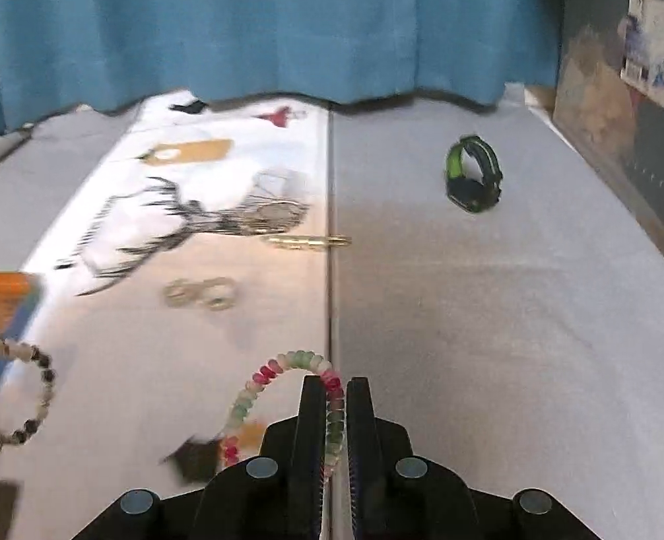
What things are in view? Beaded bracelets, a black and green wristband, a thin gold-coloured item, two pale rings, a white sheet with drawings and a blue curtain are in view.
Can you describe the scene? A gripper with dark fingers points over a flat surface, part white with printed drawings and part plain grey. Small items such as beaded loops and a black and green watch-like band are spread across it. A blue curtain hangs along the far edge.
Kindly provide the distance between the point at x=495, y=328 and the point at x=365, y=337. Tell me briefly. roughly 3.7 in
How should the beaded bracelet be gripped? Gently, without stretching it.
In this picture, how far from the camera is the point at x=132, y=317? Answer in a sentence. The depth is 11.2 in.
Which lies at the greater depth: the point at x=509, y=198 or the point at x=663, y=426? Answer in a sentence. The point at x=509, y=198 is further.
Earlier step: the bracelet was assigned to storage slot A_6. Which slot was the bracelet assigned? The bracelet was assigned to storage slot A_6.
What's the z-distance of the point at x=495, y=328 from the camera? Tell me briefly. Close to 10.7 in.
